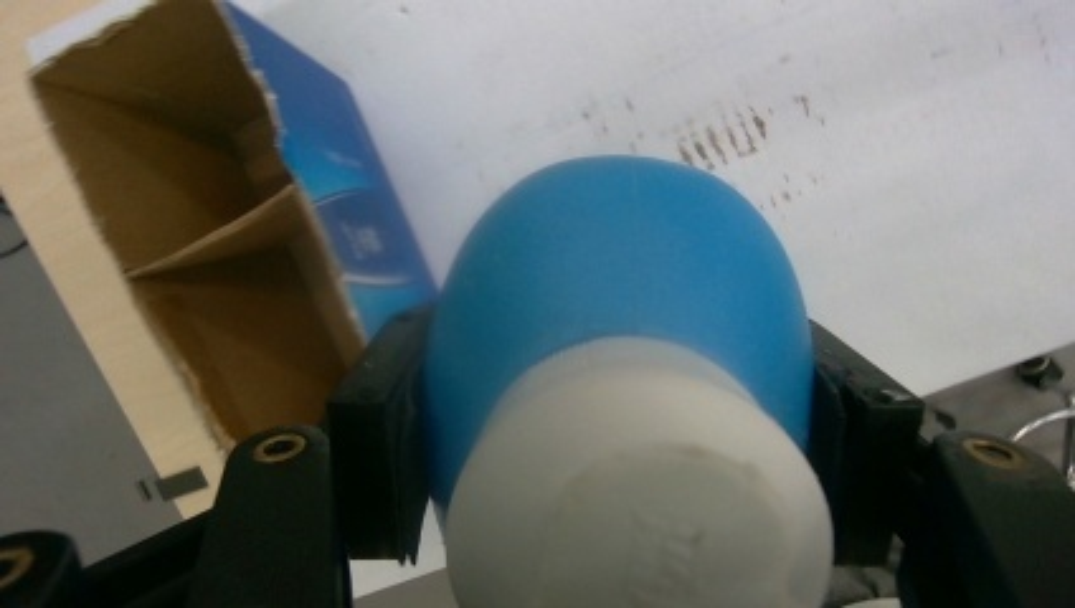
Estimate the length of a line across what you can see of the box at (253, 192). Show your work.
Physical size ≈ 17.1 cm
Opposite edges: (114, 259), (368, 137)
Size in pixels = √((368 − 114)² + (259 − 137)²) = 282 px
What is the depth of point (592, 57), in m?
0.39
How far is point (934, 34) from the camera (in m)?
0.38
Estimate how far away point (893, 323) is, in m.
0.41
